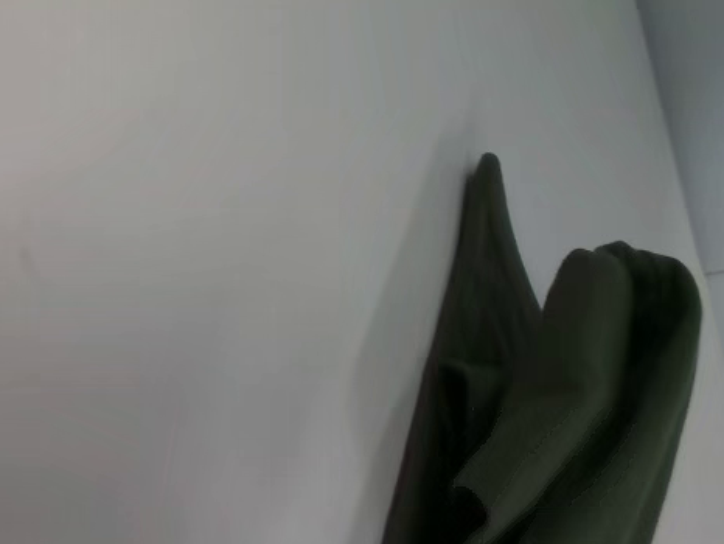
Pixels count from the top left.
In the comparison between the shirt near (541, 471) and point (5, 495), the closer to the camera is point (5, 495).
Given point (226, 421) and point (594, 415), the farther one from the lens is point (594, 415).
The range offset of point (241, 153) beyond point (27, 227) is 6.4 centimeters.
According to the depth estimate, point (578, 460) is 25.9 centimeters from the camera.
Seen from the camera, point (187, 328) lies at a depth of 18.0 centimeters.
